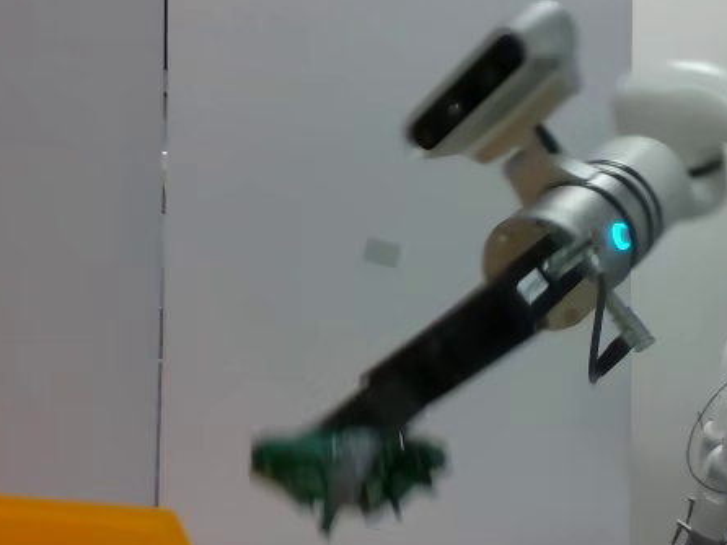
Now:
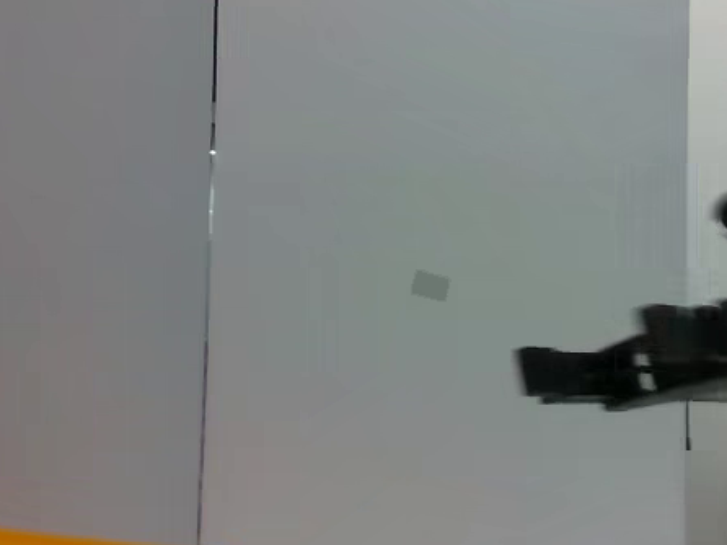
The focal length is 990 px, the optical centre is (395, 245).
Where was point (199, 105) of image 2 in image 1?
[150, 76]
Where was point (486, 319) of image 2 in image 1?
[436, 285]
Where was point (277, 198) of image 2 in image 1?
[229, 168]
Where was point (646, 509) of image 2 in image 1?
[591, 467]
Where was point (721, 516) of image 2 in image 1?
[677, 480]
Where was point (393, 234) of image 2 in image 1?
[344, 203]
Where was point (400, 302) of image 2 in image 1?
[352, 270]
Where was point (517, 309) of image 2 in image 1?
[466, 275]
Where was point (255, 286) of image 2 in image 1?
[208, 256]
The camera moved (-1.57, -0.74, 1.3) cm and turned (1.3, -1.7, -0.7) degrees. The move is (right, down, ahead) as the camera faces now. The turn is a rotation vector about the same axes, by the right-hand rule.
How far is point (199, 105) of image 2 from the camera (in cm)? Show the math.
In image 1: (150, 76)
Lens distortion: small
Without the rotation = (150, 76) rotated by (-1.3, 1.7, 0.7) degrees = (184, 97)
Disparity in x = 184 - 199 = -15 px
Pixels from centre = 184 - 395 = -211 px
Depth = (focal length × move right - pixels from centre × move ahead) / disparity = (990 × (-1.57) - (-211) × 1.3) / (-15) = (-1554.3 - (-274.3)) / (-15) = -1280 / (-15) = 85.3 cm
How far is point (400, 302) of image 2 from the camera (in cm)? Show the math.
In image 1: (352, 270)
Lens distortion: small
Without the rotation = (352, 270) rotated by (-1.3, 1.7, 0.7) degrees = (381, 292)
Disparity in x = 381 - 400 = -19 px
Pixels from centre = 381 - 395 = -14 px
Depth = (focal length × move right - pixels from centre × move ahead) / disparity = (990 × (-1.57) - (-14) × 1.3) / (-19) = (-1554.3 - (-18.2)) / (-19) = -1536.1 / (-19) = 80.8 cm
